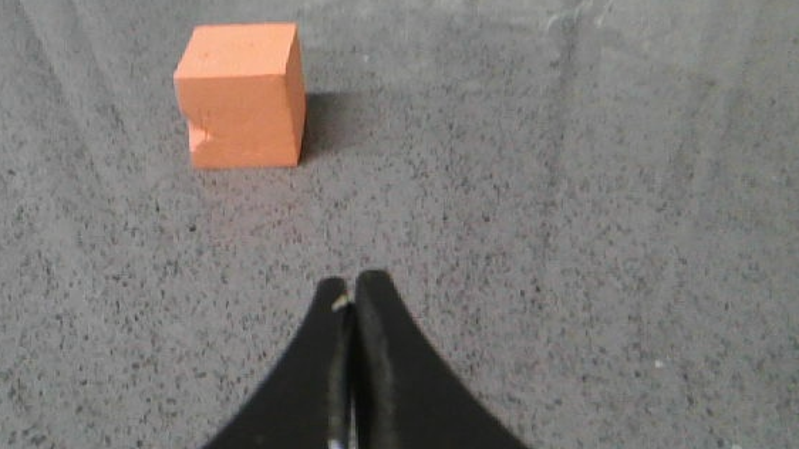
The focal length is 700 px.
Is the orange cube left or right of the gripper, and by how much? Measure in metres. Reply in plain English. I need to move sideways to line up with the orange cube, and the move is 0.063 m to the left.
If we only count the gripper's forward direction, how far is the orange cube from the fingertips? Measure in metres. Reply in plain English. In the pointing direction, the distance still to close between the jaws and the orange cube is 0.251 m.
